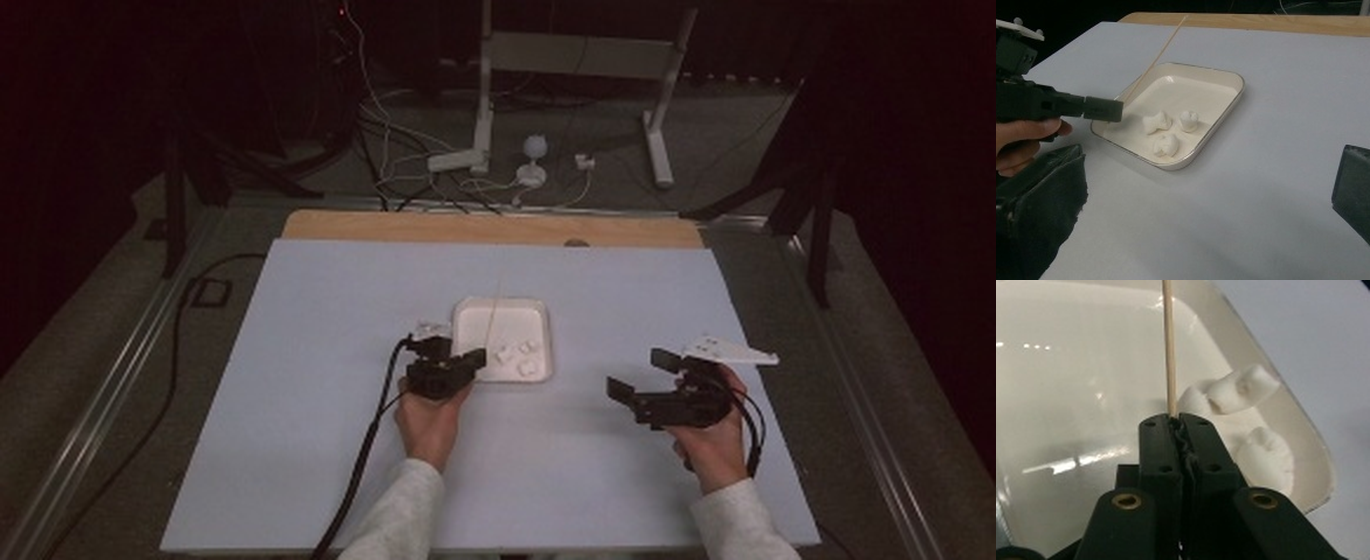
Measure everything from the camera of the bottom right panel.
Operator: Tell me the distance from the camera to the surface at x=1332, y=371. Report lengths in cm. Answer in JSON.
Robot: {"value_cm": 27.9}
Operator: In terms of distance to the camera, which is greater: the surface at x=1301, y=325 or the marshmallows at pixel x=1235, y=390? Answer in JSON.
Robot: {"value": "surface at x=1301, y=325"}
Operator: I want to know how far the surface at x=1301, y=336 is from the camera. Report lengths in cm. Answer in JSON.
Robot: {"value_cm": 28.4}
